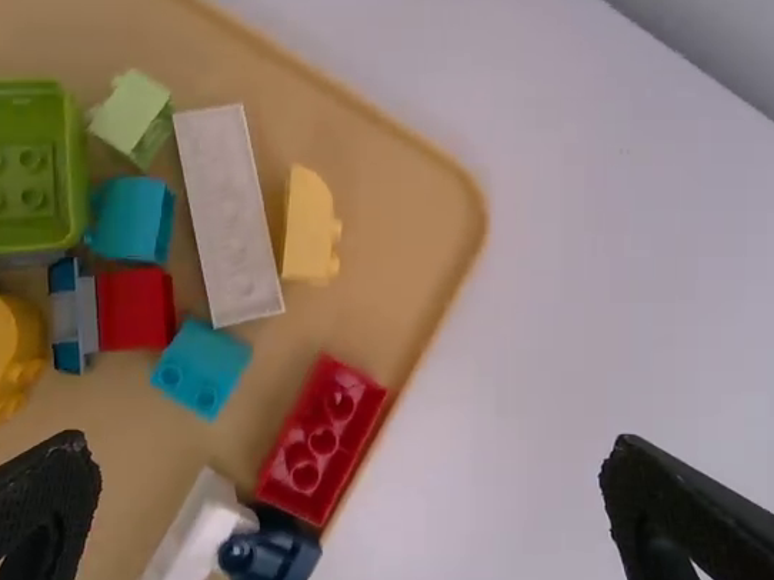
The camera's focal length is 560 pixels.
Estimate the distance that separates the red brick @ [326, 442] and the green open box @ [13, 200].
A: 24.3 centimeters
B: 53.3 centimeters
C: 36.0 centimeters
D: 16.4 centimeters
D
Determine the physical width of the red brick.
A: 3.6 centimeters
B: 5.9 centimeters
A
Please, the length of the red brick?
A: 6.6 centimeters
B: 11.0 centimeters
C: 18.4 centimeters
A
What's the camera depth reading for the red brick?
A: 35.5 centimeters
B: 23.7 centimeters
B
